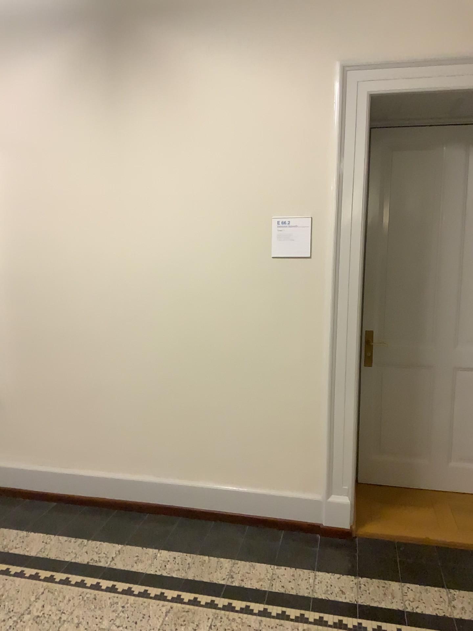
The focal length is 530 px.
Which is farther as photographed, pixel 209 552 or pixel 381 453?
pixel 381 453

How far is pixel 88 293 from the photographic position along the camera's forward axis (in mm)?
3129

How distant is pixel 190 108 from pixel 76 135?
70cm

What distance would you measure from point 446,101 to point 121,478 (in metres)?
2.81

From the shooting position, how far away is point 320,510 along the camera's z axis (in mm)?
2904

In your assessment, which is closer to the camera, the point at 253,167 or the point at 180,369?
the point at 253,167

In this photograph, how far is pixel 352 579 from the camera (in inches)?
97.6

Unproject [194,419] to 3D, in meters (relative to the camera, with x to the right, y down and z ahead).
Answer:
(-0.24, 0.64, 3.07)

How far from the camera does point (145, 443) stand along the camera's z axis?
3154 millimetres

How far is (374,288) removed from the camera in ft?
11.1

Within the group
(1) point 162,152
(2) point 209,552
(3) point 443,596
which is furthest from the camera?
(1) point 162,152

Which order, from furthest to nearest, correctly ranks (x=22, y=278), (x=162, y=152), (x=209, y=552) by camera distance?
(x=22, y=278) → (x=162, y=152) → (x=209, y=552)

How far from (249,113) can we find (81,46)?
1054mm

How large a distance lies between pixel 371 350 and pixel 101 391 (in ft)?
5.66

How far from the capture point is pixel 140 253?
3.03 m

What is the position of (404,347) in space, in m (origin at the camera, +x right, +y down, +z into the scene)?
(1.08, 0.25, 3.36)

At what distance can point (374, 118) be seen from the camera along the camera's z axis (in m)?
3.05

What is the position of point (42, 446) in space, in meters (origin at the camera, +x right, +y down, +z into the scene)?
(-1.22, 0.87, 3.32)

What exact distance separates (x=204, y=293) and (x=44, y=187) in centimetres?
116

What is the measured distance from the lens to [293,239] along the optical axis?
282cm

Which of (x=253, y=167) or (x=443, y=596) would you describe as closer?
(x=443, y=596)

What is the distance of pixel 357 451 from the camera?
2969mm

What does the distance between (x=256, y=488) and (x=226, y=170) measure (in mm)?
1797
